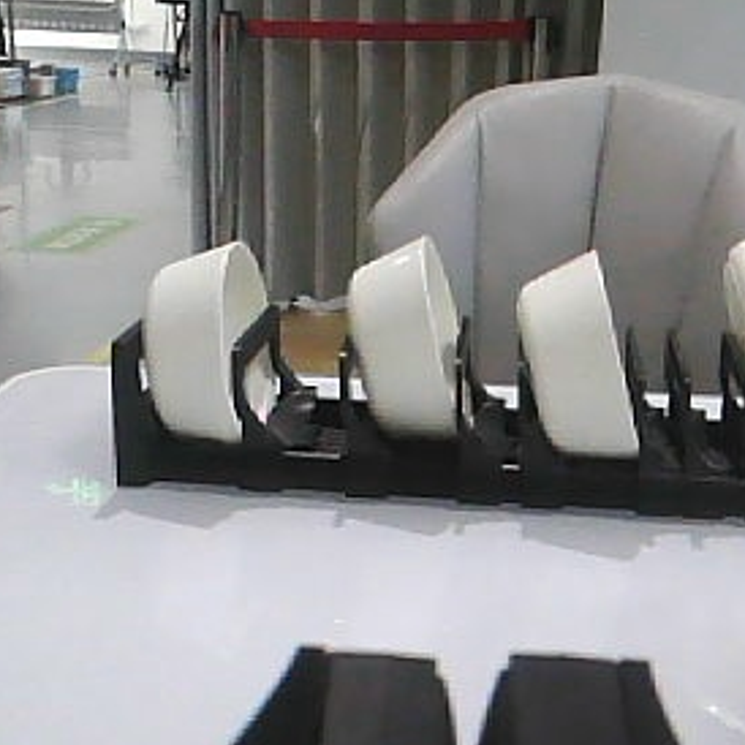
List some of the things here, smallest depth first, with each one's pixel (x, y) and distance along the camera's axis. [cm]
white cup: [566, 327]; 68.4 cm
white cup: [197, 305]; 69.8 cm
white cup: [401, 303]; 70.0 cm

